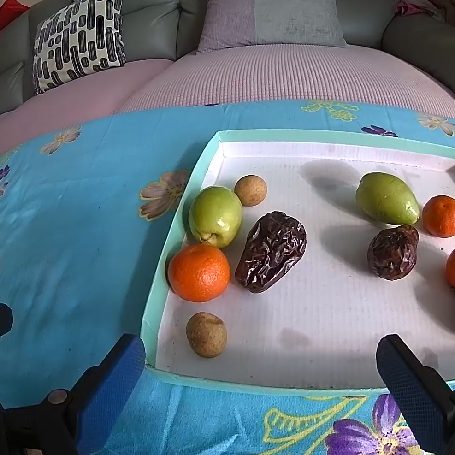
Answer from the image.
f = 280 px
Does the green fruit at (384, 196) fall inside the left half of the frame?

No

Reading this photo right to left, which comes first, the green fruit at (384, 196) or the pebbled orange at (199, 269)?

The green fruit

